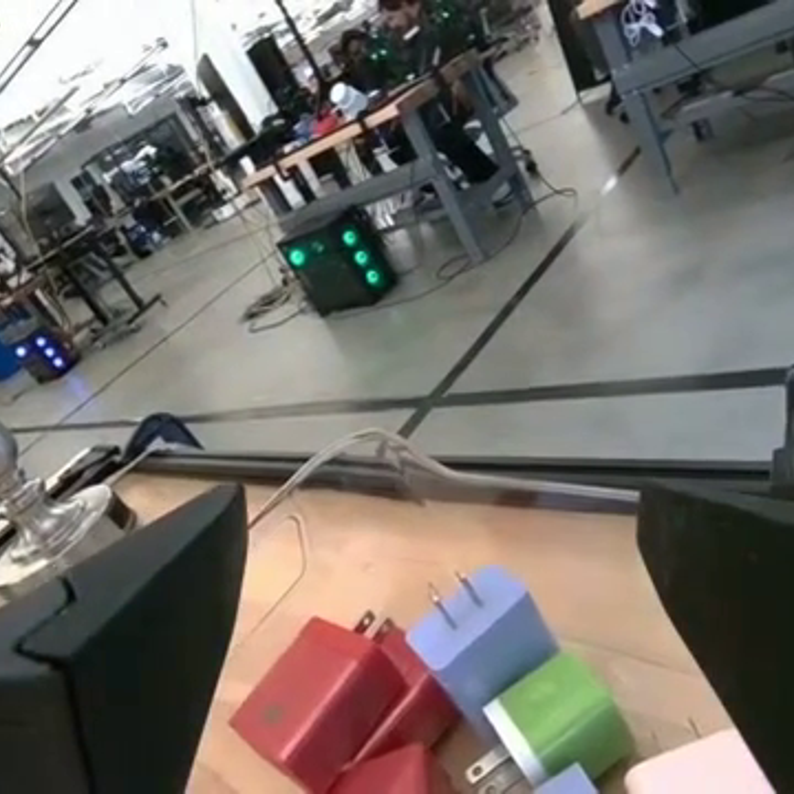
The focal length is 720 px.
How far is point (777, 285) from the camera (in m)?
2.011
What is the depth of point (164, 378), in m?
4.612
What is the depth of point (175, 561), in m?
0.079
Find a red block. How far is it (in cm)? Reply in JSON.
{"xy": [334, 695], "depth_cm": 27.0}
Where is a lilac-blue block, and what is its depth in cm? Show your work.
Pixel: (468, 629)
Endpoints: (444, 687), (536, 608)
Span in pixels = √((536 - 444)² + (687 - 608)²) = 121 px
True span ≈ 4.4 cm
Distance from the camera = focal length · true span / span in pixels = 720 · 4.4 / 121 = 26.2 cm
